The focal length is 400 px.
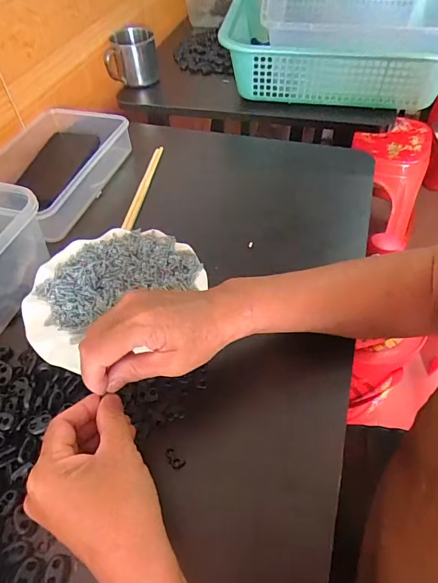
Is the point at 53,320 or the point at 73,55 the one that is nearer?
the point at 53,320

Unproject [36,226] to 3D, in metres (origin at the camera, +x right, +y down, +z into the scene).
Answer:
(-0.208, -0.074, 0.459)

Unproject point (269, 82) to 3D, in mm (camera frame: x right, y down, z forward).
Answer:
(84, -345, 663)

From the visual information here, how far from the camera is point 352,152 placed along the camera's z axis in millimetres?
603

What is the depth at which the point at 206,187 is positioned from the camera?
585 millimetres

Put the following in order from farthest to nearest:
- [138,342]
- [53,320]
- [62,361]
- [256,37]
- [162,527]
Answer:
[256,37] > [53,320] > [62,361] > [138,342] > [162,527]

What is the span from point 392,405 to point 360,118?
0.77 meters

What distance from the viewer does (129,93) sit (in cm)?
79.3

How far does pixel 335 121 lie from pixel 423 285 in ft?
1.35

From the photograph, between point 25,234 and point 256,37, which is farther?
point 256,37

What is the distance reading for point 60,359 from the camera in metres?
0.37

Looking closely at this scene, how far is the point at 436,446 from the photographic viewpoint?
0.32 m

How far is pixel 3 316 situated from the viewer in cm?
43.0

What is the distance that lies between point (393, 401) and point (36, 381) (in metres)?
0.98

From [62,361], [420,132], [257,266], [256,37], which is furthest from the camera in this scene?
[420,132]

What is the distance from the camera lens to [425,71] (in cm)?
60.0

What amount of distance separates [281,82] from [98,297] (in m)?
0.48

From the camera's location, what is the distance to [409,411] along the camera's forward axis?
1081 millimetres

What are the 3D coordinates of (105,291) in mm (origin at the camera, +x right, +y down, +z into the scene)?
(-120, 0, 427)

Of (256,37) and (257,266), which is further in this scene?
(256,37)

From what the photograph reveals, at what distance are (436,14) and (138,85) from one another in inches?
22.20

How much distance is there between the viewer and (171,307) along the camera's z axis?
296mm

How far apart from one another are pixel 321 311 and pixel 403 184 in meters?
1.01
